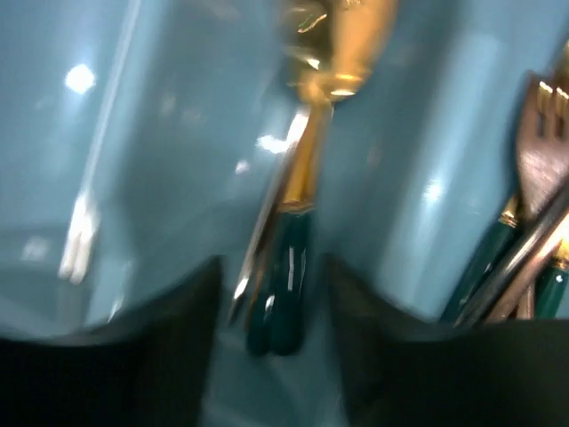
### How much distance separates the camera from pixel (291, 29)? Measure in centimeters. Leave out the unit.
17.9

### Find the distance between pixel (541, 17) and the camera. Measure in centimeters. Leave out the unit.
15.6

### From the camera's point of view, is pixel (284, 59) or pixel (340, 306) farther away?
pixel (284, 59)

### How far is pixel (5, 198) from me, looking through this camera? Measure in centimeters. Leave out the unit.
21.2

